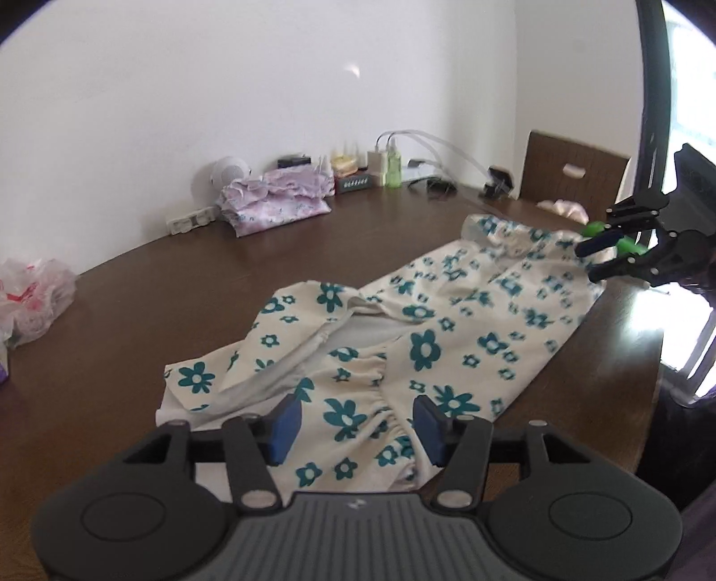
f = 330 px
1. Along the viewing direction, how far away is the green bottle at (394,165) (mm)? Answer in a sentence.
The green bottle at (394,165) is at a depth of 777 millimetres.
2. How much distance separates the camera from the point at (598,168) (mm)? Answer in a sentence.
The point at (598,168) appears at a camera distance of 804 millimetres.
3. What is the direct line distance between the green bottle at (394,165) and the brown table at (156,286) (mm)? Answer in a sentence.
From the green bottle at (394,165) to the brown table at (156,286) it is 622 millimetres.
